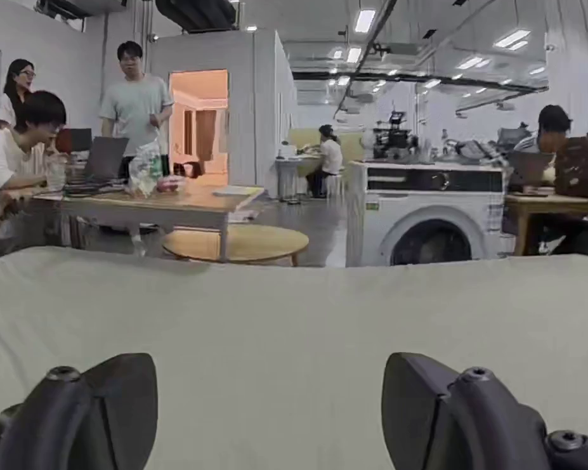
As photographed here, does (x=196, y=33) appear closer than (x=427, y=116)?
Yes

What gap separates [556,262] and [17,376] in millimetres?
1395

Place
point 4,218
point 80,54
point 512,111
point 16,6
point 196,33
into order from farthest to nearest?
point 512,111
point 196,33
point 80,54
point 16,6
point 4,218

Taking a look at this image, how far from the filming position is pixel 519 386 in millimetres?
441

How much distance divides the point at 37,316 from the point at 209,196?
0.741m

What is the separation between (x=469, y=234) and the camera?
1.346m

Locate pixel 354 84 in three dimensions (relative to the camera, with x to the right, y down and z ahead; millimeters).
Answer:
(1349, -3231, 7288)

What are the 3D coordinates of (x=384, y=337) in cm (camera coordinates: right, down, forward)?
(16.3, 18.7, 62.8)

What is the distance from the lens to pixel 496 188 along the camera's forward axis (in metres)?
1.299

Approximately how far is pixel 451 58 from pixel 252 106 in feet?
16.328

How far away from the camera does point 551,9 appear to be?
467.4 cm

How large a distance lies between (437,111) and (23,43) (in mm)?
7695

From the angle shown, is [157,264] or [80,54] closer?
[157,264]

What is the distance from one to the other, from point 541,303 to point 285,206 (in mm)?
5234

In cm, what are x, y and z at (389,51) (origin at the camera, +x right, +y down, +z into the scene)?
(223.3, -407.5, 725.6)

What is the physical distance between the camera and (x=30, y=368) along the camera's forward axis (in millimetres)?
425

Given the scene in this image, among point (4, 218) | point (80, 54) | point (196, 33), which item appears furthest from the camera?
point (196, 33)

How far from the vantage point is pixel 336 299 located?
31.83 inches

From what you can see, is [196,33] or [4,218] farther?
[196,33]

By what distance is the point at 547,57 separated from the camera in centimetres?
513.7

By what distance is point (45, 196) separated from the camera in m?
1.082

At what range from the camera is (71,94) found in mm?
4644

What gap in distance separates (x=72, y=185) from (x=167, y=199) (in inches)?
15.81
